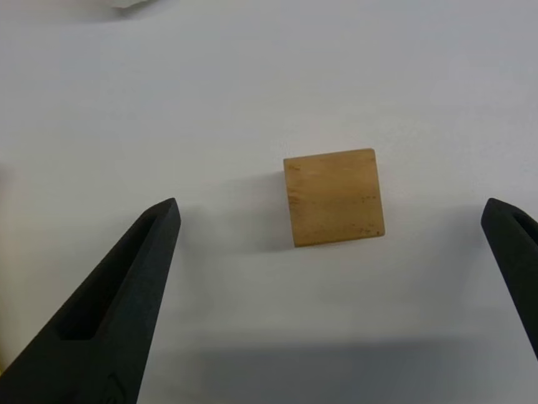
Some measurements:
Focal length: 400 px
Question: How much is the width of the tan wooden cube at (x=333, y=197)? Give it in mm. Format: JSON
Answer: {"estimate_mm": 28}

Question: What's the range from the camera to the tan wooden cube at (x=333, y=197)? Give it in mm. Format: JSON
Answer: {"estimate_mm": 124}

